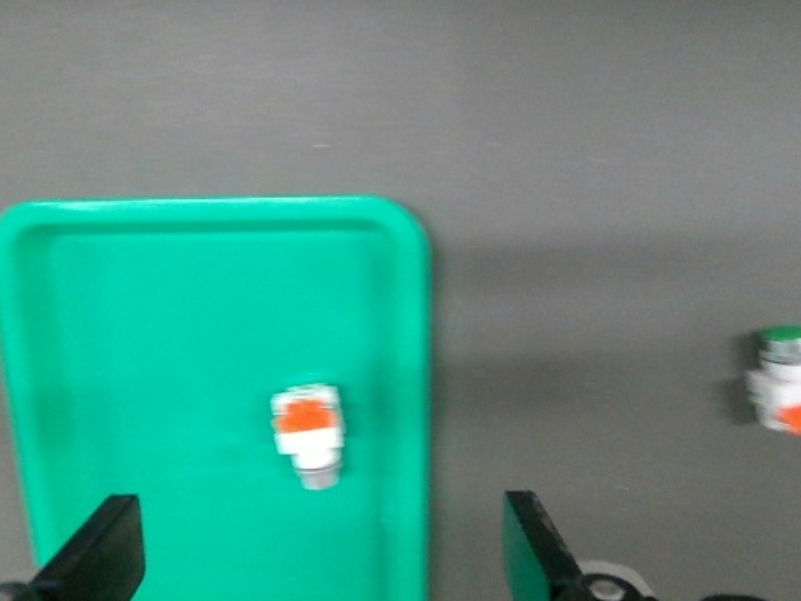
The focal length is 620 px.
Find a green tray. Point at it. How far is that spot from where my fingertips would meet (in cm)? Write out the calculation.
Where the fingertips would meet: at (325, 533), depth ≈ 16.4 cm
Green tray: at (155, 318), depth ≈ 40.4 cm
Ahead = object depth − fingertip depth = 40.4 − 16.4 = 24.0 cm
Right of the fingertips ≈ -12.6 cm
Down from the fingertips ≈ -5.1 cm
Total distance = √(ahead² + right² + down²) = √(24.0² + (-12.6)² + (-5.1)²) = 27.6 cm
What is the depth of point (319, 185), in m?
0.381
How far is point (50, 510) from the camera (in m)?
0.411
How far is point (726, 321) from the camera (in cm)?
39.4
